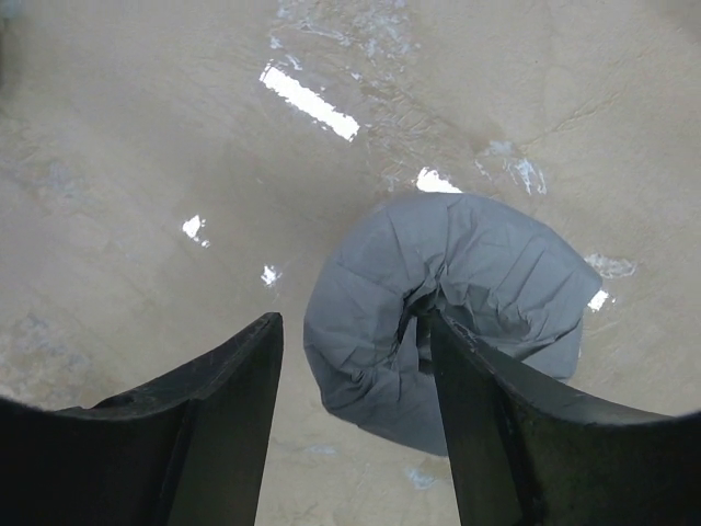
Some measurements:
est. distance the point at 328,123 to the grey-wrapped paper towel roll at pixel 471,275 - 158 mm
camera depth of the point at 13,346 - 302 mm
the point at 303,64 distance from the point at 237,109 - 50 mm
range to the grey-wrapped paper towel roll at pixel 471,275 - 151 mm
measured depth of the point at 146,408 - 69 mm
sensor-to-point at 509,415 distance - 73 mm
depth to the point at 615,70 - 249 mm
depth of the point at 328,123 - 265 mm
